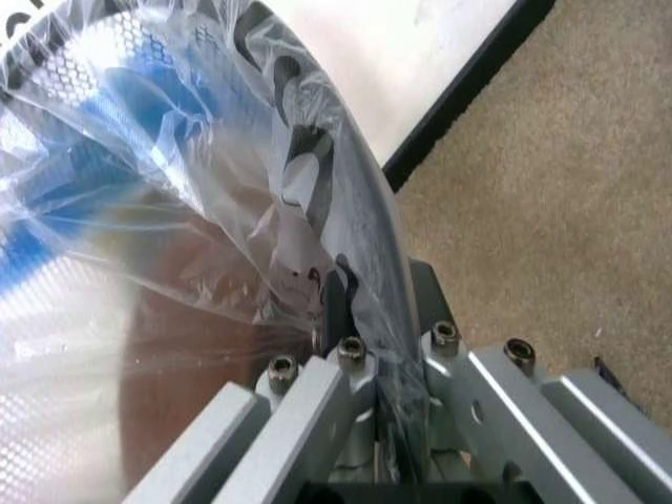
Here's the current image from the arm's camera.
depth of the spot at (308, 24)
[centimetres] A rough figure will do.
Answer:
In this image, the depth of the spot at (308, 24) is roughly 38 centimetres.
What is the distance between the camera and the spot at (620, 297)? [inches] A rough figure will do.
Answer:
The estimated depth of the spot at (620, 297) from the camera is 14 inches.
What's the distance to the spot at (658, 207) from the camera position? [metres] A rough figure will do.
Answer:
The spot at (658, 207) appears at a camera distance of 0.36 metres.
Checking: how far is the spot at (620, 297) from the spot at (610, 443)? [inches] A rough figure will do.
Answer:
The straight-line distance between the spot at (620, 297) and the spot at (610, 443) is 15 inches.
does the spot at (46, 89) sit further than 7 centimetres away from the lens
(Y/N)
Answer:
Y.
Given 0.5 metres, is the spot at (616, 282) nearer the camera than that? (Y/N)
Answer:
Y.
